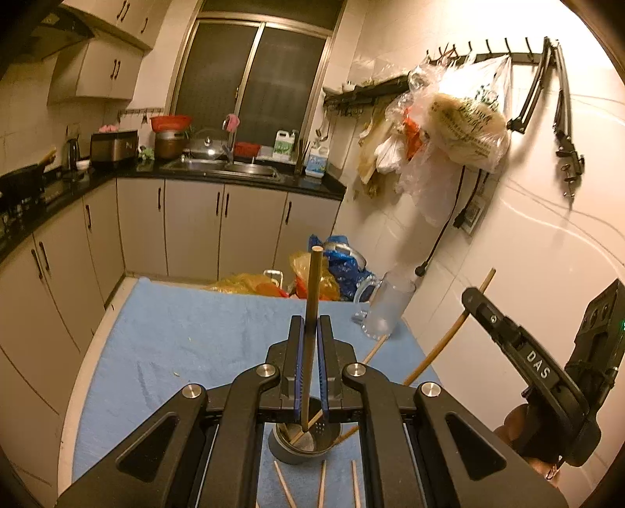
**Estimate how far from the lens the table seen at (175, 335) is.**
0.396 metres

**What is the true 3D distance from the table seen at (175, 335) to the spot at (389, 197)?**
0.924 metres

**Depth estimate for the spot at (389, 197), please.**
0.965 metres

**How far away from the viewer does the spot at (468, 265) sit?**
0.561 metres

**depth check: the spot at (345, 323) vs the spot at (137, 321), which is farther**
the spot at (345, 323)

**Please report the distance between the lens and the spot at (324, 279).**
0.931 metres

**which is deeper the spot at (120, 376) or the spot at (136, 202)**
the spot at (136, 202)

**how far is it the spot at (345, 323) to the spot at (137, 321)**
0.473 metres

